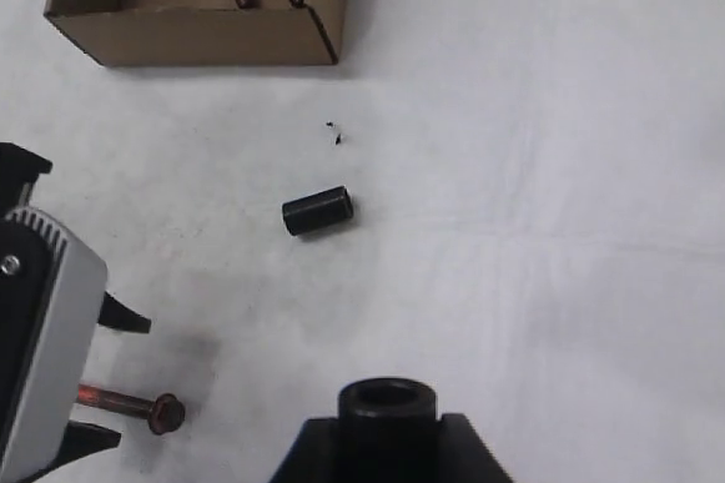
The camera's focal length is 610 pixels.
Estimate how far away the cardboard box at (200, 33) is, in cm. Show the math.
Physical span ≈ 15.4 cm
Opposite edges: (63, 33), (342, 33)
Span in the image = 342 - 63 = 279 px
Distance = focal length * physical span / span in the image = 610 * 15.4 / 279 = 33.7 cm
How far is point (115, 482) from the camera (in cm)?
31.7
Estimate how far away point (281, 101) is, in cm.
34.5
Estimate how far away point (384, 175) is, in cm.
32.4
